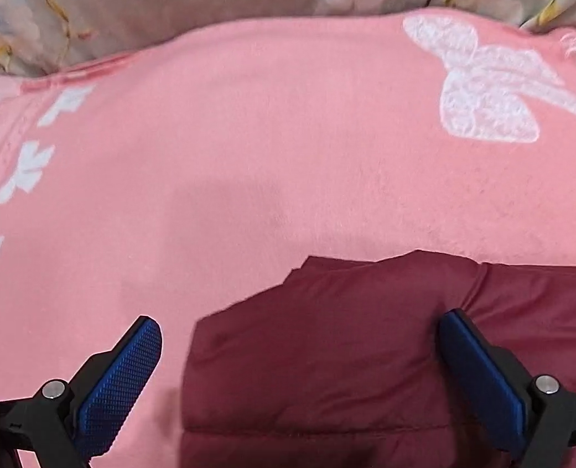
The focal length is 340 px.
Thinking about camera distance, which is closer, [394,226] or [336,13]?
[394,226]

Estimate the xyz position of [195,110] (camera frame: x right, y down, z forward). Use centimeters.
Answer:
(-10.1, -13.3, 34.2)

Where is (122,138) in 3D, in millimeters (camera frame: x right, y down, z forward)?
(-192, -108, 349)

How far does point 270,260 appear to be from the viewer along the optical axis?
23.1 cm

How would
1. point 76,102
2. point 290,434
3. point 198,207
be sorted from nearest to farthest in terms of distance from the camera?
point 290,434
point 198,207
point 76,102

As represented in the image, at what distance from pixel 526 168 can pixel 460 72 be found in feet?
0.52

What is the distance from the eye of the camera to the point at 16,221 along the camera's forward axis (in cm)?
31.1

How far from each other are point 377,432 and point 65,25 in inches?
25.09

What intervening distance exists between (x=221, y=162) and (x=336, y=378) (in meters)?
0.23

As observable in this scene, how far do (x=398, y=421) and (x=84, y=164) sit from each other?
0.39m

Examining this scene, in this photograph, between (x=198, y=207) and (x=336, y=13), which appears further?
(x=336, y=13)

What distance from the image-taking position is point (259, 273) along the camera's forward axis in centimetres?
22.7

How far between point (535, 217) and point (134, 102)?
1.466 ft

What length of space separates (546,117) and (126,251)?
0.42m

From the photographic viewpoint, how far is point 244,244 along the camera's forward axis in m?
0.24

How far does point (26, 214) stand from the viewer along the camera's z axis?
0.31 m

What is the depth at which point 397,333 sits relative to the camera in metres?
0.10

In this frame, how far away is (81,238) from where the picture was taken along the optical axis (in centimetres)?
27.5

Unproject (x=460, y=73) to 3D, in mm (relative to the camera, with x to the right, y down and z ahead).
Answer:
(197, -181, 322)

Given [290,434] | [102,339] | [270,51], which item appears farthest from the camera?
[270,51]

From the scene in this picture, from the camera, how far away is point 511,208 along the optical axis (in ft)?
0.71

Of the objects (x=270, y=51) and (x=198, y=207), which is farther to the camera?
(x=270, y=51)

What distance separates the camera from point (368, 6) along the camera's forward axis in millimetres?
414
